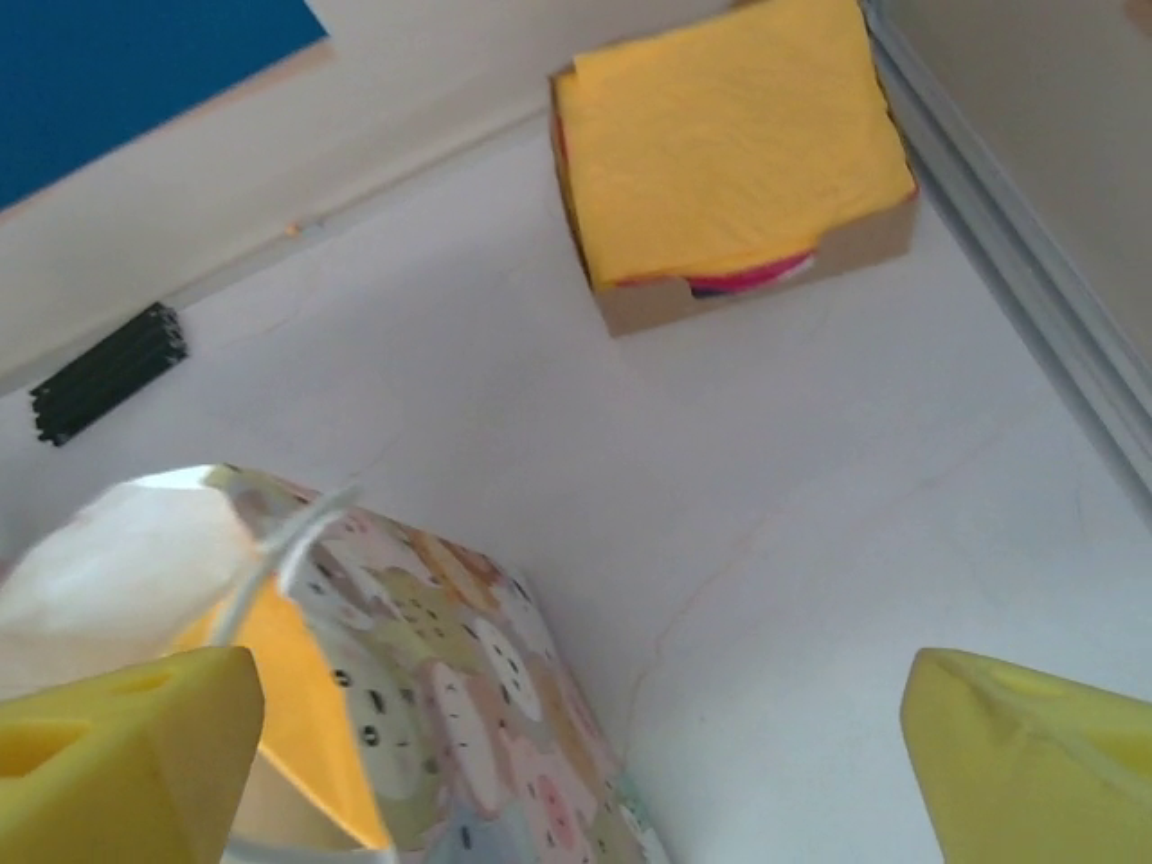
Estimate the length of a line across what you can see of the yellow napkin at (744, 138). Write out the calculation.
True size ≈ 20.8 cm
Opposite edges: (571, 191), (883, 96)
Size in pixels = √((883 − 571)² + (191 − 96)²) = 326 px
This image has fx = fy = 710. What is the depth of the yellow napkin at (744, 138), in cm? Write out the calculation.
Distance from the camera = focal length × true size / size in pixels = 710 × 20.8 / 326 = 45.3 cm
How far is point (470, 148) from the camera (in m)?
0.621
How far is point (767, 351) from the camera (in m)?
0.469
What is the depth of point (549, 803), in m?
0.265
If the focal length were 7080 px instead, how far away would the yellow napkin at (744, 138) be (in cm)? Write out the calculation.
Distance from the camera = focal length × true size / size in pixels = 7080 × 20.8 / 326 = 451.7 cm
